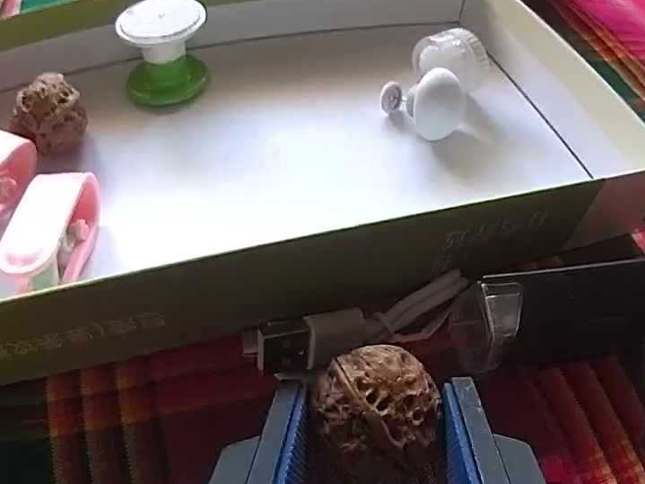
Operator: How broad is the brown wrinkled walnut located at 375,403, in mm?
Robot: Roughly 26 millimetres.
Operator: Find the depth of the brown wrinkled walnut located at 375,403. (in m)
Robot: Roughly 0.107 metres.
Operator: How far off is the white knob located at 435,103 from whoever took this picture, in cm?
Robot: Roughly 18.6 centimetres.
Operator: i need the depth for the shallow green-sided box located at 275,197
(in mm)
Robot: Roughly 174 millimetres.
